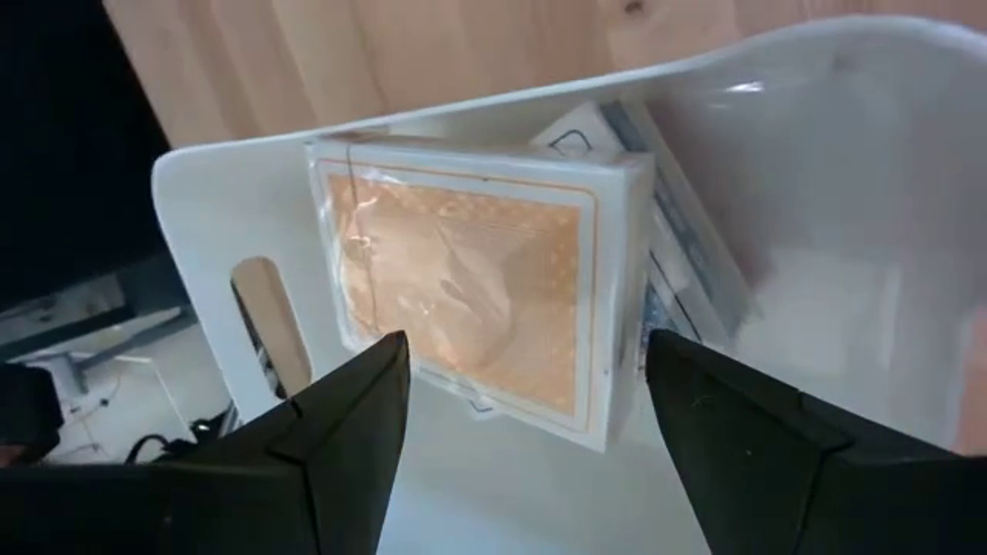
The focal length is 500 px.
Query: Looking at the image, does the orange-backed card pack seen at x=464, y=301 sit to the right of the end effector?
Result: No.
